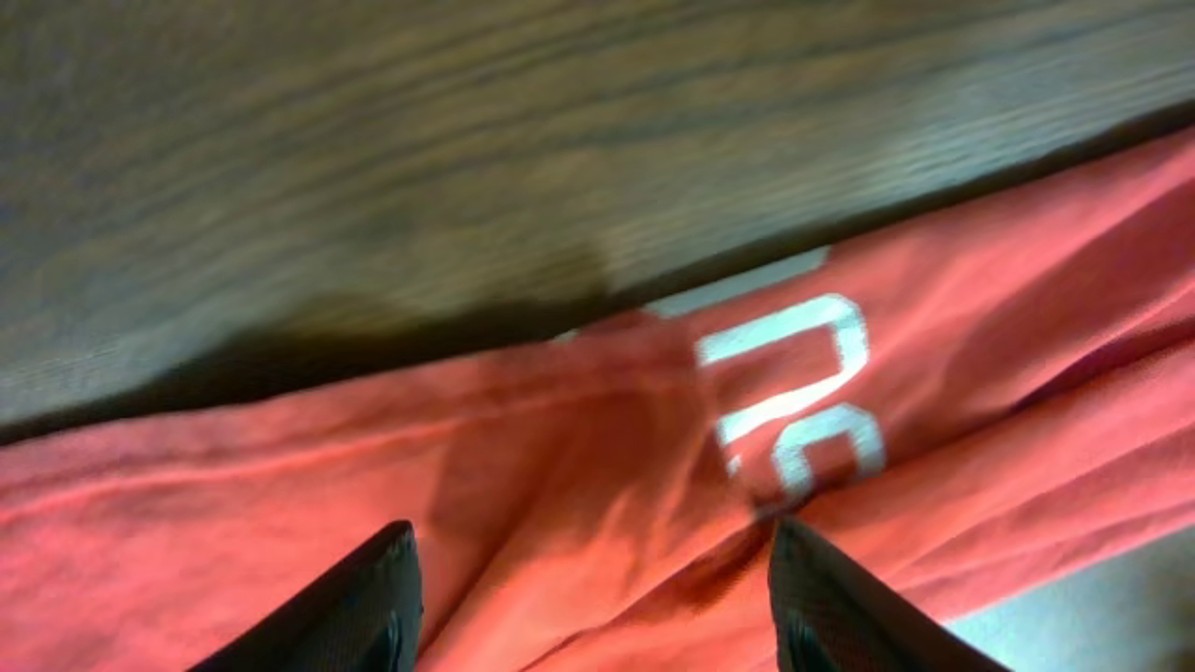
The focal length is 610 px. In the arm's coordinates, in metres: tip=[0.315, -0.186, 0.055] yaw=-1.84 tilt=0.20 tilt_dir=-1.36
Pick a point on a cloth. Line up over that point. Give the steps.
Cloth: pixel (923, 381)
Going straight down, the gripper lands at: (555, 396)
Gap right in the image: about 0.101 m
Gap up in the image: about -0.003 m
Image right, in the arm's axes = (cos(yaw), sin(yaw)) = (cos(-1.84), sin(-1.84)) = (-0.266, -0.964)
Image up, in the arm's axes = (-sin(yaw), cos(yaw)) = (0.964, -0.266)
Move = gap right * image right + gap up * image up = 0.101 * (-0.266, -0.964) + (-0.003) * (0.964, -0.266) = (-0.030, -0.097) m
New position = tip + move = (0.315, -0.186) + (-0.030, -0.097) = (0.285, -0.283) m
Length of the move = sqrt((-0.030)^2 + (-0.097)^2) = 0.102 m
Lined up before the move (within 0.02 m)? 0.102 >= 0.02, so no
